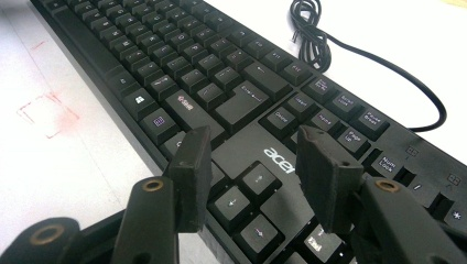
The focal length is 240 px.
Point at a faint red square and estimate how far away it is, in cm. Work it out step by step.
Location: (44, 112)
Endpoints: (36, 127), (59, 101)
Size in the image = sqrt((59 - 36)**2 + (127 - 101)**2) = 35 px
Physical size ~ 2.4 cm
Depth = focal length * physical size / size in the image = 240 * 2.4 / 35 = 16.5 cm
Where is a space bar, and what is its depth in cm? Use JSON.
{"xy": [98, 55], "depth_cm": 18.5}
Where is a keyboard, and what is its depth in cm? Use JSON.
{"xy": [185, 72], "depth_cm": 17.3}
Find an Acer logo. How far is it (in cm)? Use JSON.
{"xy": [284, 164], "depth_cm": 13.4}
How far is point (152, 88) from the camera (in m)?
0.16
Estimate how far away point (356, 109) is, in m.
0.15
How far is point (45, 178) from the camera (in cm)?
14.5
